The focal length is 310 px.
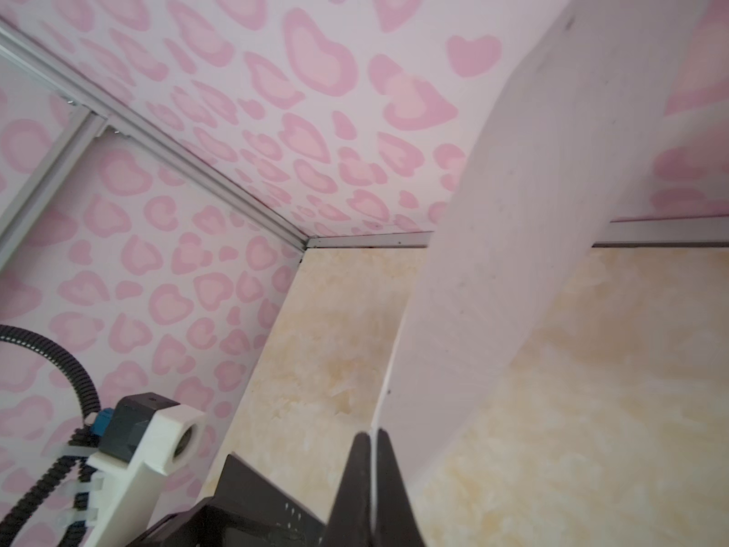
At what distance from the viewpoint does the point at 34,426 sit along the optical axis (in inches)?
18.67

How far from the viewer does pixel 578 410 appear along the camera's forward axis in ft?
0.77

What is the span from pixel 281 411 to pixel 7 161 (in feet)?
1.68

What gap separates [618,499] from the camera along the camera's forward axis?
0.663ft

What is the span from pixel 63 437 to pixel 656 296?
789 mm

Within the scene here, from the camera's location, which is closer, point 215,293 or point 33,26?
point 33,26

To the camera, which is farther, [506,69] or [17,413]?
[17,413]

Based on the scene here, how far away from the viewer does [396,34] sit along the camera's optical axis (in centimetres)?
22.4

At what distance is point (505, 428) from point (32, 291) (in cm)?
65.8

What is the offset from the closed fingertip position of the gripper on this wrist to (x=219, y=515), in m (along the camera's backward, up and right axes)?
(-0.135, -0.118, -0.108)

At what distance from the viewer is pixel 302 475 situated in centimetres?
40.1

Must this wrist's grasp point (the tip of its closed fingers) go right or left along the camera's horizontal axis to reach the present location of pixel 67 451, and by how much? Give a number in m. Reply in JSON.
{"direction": "left", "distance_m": 0.179}

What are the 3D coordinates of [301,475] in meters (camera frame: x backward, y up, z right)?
(-0.402, -0.248, -0.083)

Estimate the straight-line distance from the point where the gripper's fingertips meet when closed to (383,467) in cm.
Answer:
1.9

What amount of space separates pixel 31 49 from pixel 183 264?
0.33m

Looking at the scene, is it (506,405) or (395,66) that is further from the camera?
(506,405)

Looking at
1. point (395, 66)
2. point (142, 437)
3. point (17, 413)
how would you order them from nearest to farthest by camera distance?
1. point (142, 437)
2. point (395, 66)
3. point (17, 413)

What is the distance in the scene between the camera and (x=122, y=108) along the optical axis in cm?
48.7

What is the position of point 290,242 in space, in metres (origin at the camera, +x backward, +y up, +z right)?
(-0.700, 0.066, -0.169)

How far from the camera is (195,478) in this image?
62.3 centimetres

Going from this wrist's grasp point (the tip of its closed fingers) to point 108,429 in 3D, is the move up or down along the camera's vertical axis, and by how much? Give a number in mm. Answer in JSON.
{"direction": "down", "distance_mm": 35}

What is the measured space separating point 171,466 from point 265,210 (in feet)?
1.72

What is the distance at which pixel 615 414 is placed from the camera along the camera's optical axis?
221mm

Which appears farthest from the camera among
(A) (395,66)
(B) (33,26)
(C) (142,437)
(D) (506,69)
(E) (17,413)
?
(E) (17,413)

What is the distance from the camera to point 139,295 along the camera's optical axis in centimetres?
54.6

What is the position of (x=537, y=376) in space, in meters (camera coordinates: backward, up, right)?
(-0.265, -0.084, 0.151)

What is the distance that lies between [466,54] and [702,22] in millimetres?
120
